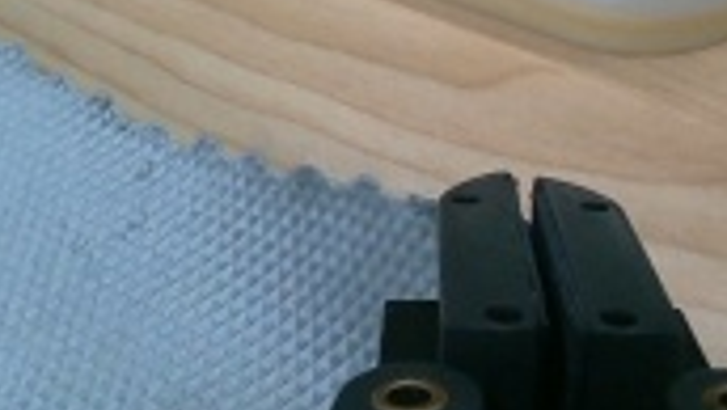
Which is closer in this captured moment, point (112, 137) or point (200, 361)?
point (200, 361)

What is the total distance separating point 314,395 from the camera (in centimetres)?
12.9

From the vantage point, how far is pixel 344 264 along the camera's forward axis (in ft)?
0.474

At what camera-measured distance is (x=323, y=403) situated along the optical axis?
0.420ft

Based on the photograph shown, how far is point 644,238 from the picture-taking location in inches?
6.11

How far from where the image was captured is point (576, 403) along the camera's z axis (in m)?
0.077

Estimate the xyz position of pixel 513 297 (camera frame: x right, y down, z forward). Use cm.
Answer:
(1.4, 0.9, 8.4)

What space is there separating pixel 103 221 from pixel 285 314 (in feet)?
0.149

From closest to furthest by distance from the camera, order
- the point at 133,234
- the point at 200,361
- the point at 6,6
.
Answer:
the point at 200,361 < the point at 133,234 < the point at 6,6

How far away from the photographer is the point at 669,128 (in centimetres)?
17.0

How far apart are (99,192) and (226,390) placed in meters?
0.057

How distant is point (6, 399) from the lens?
0.139 m

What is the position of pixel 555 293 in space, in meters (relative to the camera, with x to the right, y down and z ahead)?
(0.019, 0.009, 0.087)

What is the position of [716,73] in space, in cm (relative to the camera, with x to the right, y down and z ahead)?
(7.1, -2.6, 17.8)

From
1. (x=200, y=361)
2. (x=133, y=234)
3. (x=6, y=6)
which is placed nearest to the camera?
(x=200, y=361)

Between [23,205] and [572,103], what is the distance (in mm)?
105

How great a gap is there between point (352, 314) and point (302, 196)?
0.105 ft

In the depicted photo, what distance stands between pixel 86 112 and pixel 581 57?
3.91 inches

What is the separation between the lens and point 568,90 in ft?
0.590

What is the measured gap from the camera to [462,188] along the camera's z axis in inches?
4.44
